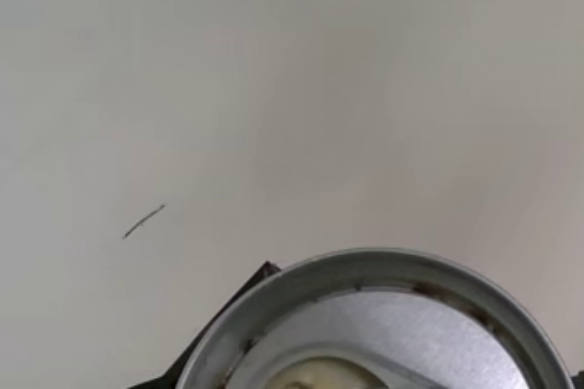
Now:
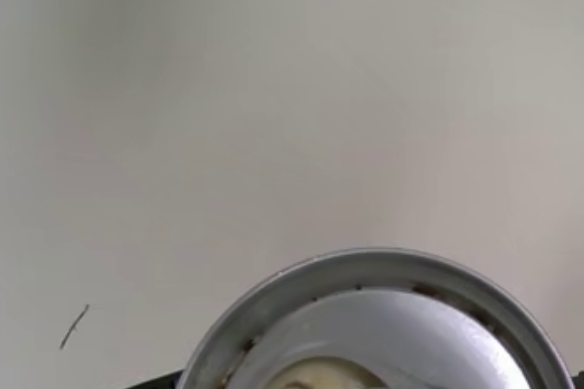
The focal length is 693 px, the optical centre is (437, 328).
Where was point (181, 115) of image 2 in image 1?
[306, 56]
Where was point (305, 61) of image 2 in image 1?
[441, 37]
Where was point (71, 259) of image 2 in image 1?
[160, 158]
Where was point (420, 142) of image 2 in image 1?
[526, 147]
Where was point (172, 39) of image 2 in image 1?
out of view
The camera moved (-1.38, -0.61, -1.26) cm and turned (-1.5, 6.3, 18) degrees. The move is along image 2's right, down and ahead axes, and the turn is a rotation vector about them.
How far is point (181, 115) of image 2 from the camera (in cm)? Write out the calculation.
Match in image 1: (306, 56)
Lens distortion: small
Without the rotation = (306, 56) rotated by (1.5, -6.3, -18) degrees = (139, 94)
Shift in x = 139 − 181 = -42 px
Pixels from centre = 139 − 437 = -298 px
Depth = (focal length × move right − pixels from centre × move ahead) ÷ shift = (693 × (-1.38) − (-298) × (-1.26)) ÷ (-42) = (-956.34 − 375.48) ÷ (-42) = -1331.82 ÷ (-42) = 31.7 cm
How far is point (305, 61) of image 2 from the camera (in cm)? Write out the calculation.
Match in image 1: (441, 37)
Lens distortion: small
Without the rotation = (441, 37) rotated by (1.5, -6.3, -18) degrees = (270, 37)
Shift in x = 270 − 305 = -35 px
Pixels from centre = 270 − 437 = -167 px
Depth = (focal length × move right − pixels from centre × move ahead) ÷ shift = (693 × (-1.38) − (-167) × (-1.26)) ÷ (-35) = (-956.34 − 210.42) ÷ (-35) = -1166.76 ÷ (-35) = 33.3 cm
